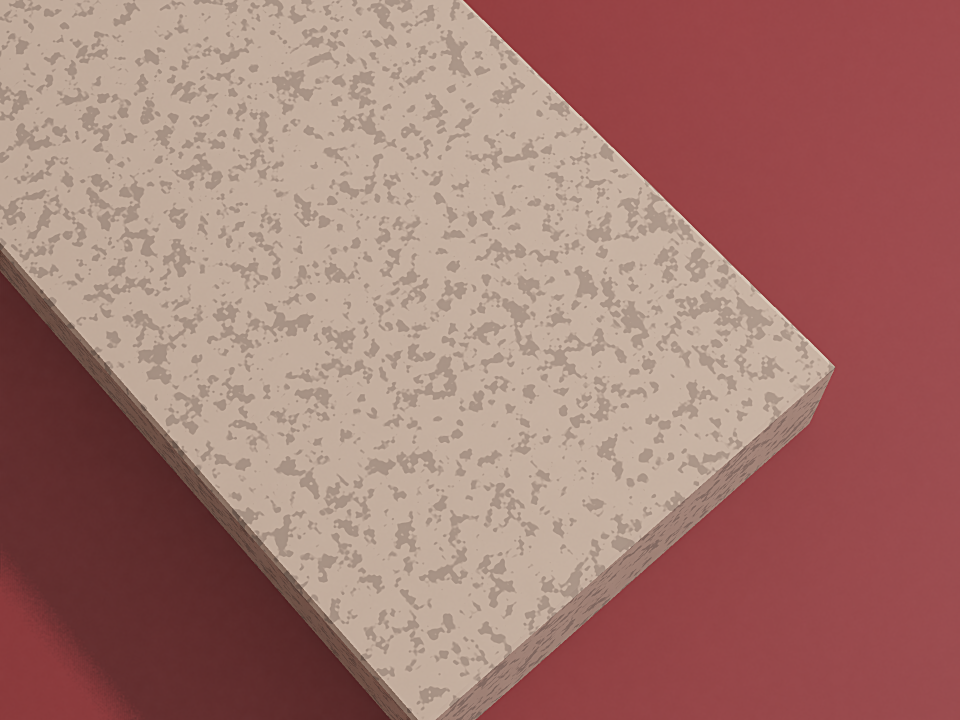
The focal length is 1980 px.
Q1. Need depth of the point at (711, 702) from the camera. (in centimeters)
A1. 36.7 centimetres

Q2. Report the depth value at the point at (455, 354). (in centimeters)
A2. 35.6 centimetres

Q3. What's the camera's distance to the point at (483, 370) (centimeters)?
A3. 35.4 centimetres

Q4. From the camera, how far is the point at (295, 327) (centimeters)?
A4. 35.8 centimetres

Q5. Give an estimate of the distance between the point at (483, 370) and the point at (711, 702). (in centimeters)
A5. 7.6 centimetres

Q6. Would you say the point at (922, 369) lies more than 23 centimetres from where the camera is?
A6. Yes

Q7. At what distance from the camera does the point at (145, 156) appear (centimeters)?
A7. 37.0 centimetres

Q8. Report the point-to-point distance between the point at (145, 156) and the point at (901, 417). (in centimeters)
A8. 15.4 centimetres

